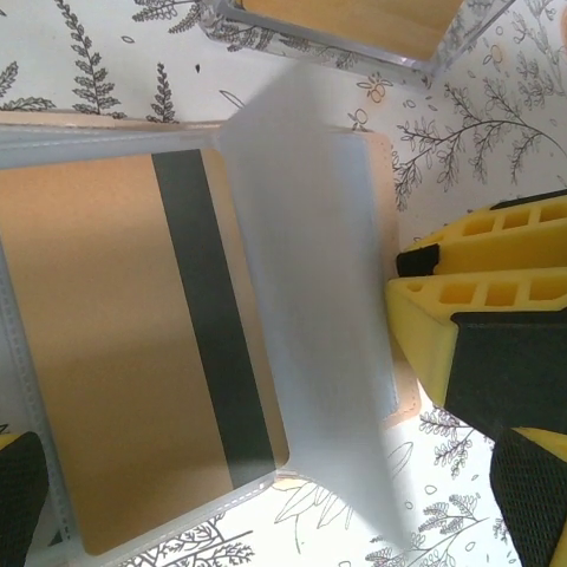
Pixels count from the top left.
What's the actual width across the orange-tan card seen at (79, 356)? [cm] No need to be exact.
~5 cm
